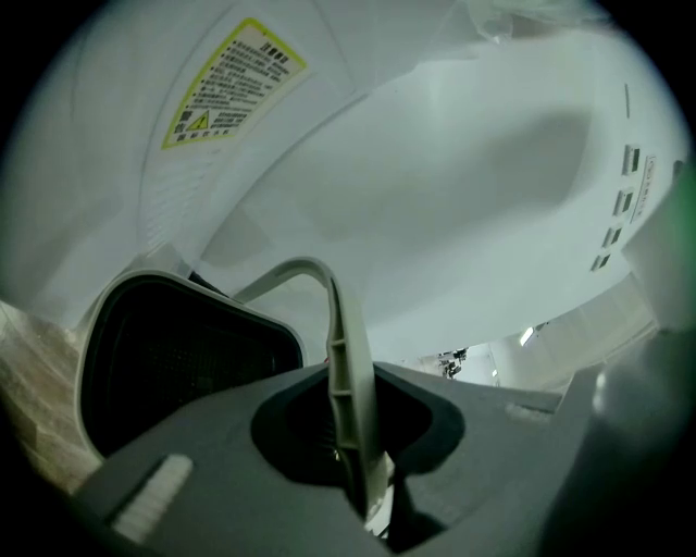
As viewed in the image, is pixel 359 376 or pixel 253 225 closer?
pixel 359 376

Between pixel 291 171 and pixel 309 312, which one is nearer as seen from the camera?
pixel 291 171

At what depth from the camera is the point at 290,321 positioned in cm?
58.3

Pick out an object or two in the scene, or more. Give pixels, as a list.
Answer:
- handle (347,358)

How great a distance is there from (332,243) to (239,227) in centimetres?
20.1

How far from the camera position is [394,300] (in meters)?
0.429

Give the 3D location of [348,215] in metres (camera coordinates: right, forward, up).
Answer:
(-0.001, 0.271, 0.109)

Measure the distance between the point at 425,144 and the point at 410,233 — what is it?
0.148 meters

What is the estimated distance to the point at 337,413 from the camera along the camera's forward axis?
7.7cm

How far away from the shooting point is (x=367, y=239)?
303 mm

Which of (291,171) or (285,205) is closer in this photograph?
(291,171)

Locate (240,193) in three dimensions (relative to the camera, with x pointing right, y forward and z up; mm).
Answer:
(-188, 235, 150)

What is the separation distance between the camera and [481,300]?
403 millimetres

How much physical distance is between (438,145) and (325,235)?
0.779 feet

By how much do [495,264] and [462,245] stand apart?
0.121m

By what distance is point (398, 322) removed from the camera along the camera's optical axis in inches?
20.11

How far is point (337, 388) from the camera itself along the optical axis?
0.084 meters

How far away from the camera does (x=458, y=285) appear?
1.206ft
